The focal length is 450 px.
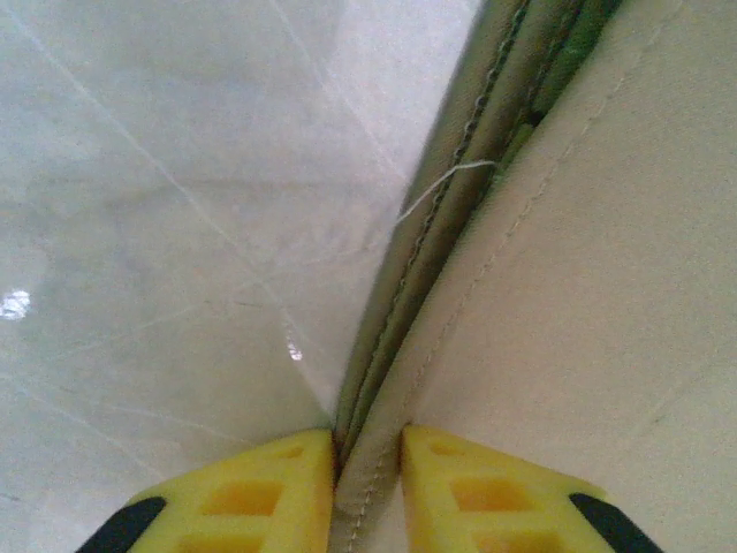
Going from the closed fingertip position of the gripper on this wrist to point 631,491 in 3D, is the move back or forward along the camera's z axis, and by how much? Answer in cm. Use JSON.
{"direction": "forward", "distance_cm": 3.1}

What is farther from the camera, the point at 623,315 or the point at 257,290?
the point at 623,315

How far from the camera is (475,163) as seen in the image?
0.211 ft

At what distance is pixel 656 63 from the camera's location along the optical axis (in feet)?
0.213

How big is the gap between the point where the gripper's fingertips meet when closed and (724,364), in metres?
0.089

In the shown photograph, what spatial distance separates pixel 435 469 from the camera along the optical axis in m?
0.070

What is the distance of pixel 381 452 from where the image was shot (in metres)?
0.081

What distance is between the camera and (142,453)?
78 millimetres

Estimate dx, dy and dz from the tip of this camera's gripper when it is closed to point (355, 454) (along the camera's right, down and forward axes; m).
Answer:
(-0.002, -0.004, -0.012)

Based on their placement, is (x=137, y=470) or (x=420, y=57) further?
(x=137, y=470)

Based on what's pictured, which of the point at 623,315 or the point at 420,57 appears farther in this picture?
the point at 623,315

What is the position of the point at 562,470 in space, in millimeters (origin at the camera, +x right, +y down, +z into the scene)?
(49, 47, 109)

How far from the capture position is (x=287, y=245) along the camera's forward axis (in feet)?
0.217

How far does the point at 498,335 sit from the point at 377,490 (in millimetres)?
37

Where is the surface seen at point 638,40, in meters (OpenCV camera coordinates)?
(0.038, -0.032, 0.061)

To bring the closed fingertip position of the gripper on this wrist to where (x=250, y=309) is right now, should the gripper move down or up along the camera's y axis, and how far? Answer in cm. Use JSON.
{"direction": "up", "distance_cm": 3.0}

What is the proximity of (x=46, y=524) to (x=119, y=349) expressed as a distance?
4.2cm

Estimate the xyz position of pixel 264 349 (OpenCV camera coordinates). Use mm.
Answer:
(-16, 12, 74)

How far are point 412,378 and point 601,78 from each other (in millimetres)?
53

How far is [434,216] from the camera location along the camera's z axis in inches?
2.63

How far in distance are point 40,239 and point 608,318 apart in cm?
9.5

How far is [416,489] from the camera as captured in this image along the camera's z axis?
0.070 metres

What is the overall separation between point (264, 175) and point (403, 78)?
22 millimetres

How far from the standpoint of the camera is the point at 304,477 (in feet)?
0.223
